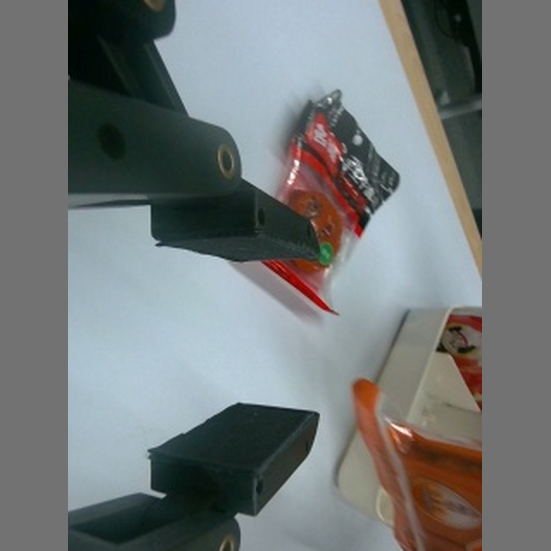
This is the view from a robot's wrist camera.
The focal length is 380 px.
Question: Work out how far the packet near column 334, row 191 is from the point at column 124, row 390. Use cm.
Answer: 20.9 centimetres

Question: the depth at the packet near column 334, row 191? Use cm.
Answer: 30.2 centimetres

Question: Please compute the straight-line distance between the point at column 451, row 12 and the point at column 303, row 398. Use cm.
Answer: 213.9 centimetres

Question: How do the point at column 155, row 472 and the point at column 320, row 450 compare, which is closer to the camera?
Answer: The point at column 155, row 472

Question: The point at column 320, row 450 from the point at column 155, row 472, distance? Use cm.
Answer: 27.9 centimetres

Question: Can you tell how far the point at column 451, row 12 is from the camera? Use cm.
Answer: 182.1 centimetres

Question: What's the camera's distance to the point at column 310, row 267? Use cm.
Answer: 28.3 centimetres

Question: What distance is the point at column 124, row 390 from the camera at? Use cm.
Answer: 20.8 centimetres

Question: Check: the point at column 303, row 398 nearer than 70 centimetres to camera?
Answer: Yes

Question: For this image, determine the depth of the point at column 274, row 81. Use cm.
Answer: 27.9 centimetres

